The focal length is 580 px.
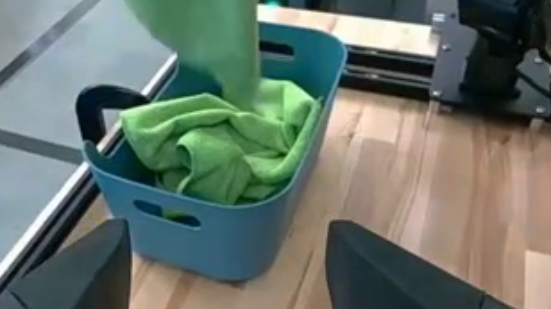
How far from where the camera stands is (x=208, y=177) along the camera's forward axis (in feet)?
1.754

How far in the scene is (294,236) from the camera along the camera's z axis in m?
0.570

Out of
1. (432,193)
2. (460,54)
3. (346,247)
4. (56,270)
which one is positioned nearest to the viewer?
(56,270)

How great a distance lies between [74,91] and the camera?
2.234 meters

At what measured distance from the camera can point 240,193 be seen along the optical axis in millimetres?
555

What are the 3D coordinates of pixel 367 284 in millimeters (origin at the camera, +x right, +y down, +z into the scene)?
(13, 20, 91)

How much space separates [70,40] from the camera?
255.2 cm

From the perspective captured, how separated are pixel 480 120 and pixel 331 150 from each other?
0.182 m

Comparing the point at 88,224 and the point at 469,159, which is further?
the point at 469,159

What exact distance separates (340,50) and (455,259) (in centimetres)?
22.4

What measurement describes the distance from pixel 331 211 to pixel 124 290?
1.679ft

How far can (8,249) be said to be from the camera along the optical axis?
1.595 metres

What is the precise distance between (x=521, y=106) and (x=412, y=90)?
0.118 meters

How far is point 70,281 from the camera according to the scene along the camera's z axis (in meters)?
0.074

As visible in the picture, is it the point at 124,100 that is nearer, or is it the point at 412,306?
the point at 412,306

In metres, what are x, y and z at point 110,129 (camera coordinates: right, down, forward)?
(-0.200, -0.030, 0.678)

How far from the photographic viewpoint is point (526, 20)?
634 millimetres

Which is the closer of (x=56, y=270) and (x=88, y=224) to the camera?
(x=56, y=270)

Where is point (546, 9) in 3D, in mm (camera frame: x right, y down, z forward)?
(271, -148, 635)

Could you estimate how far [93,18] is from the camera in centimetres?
272.0

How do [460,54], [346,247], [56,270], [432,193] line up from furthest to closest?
1. [460,54]
2. [432,193]
3. [346,247]
4. [56,270]

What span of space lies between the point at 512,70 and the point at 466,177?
14.7 centimetres

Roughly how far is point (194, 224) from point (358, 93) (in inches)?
13.10
